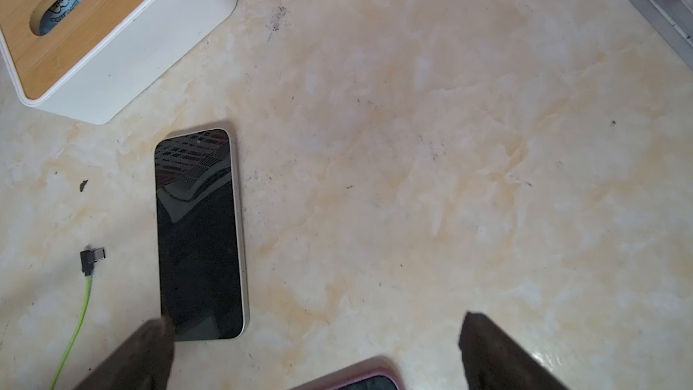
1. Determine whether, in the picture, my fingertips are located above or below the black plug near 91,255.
The fingertips appear below the black plug near 91,255 in the picture.
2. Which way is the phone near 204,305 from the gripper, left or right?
Going by the photo, left.
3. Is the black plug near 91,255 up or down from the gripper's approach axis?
Shift down.
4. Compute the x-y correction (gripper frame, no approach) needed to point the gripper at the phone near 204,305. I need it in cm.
Move 8.4 centimeters left and 12.0 centimeters down.
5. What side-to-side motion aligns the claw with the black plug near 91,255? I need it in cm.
Just about 19.5 centimeters left.
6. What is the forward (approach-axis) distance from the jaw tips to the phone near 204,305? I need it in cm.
I'd say 11.7 centimeters.
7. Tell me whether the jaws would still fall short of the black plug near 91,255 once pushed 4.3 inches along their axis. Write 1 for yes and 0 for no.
1
